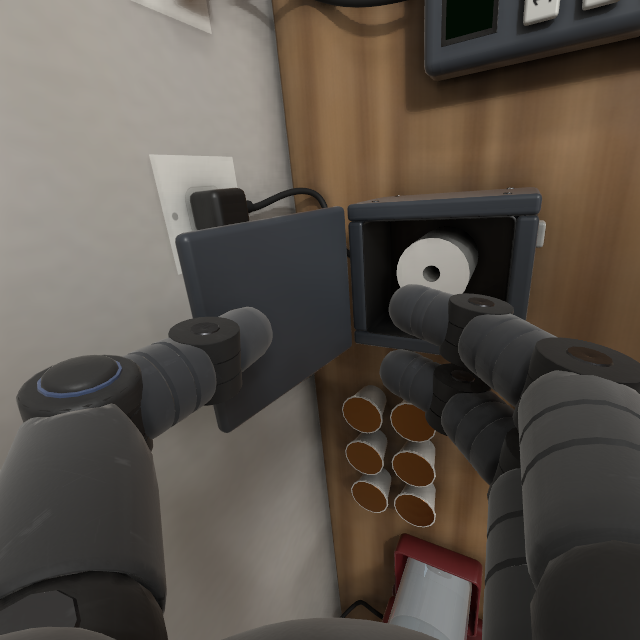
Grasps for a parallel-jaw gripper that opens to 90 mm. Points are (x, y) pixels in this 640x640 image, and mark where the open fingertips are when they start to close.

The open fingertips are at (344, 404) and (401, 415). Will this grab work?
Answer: Yes

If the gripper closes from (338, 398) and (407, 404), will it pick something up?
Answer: Yes

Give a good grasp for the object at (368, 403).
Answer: [[345, 384], [396, 418]]

